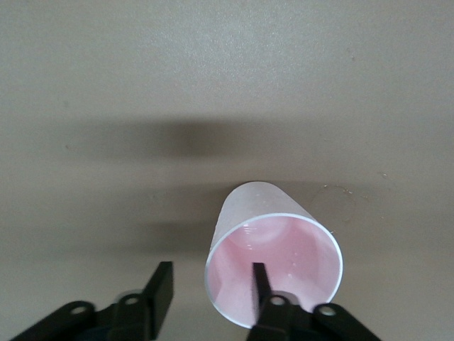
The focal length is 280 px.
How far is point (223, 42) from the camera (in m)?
0.189
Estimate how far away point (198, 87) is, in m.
0.197
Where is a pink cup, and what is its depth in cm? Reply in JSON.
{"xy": [262, 226], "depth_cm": 22.5}
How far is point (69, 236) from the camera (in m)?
0.225
